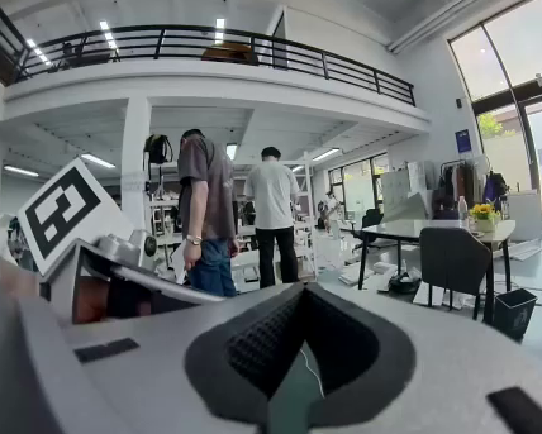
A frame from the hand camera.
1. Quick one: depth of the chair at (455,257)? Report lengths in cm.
Roughly 75.3 cm
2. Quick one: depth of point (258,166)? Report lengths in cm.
Roughly 190.4 cm
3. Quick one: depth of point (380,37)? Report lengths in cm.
Roughly 289.0 cm
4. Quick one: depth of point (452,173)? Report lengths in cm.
Roughly 259.1 cm
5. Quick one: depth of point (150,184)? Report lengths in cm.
Roughly 196.9 cm
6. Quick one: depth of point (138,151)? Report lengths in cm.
Roughly 184.6 cm
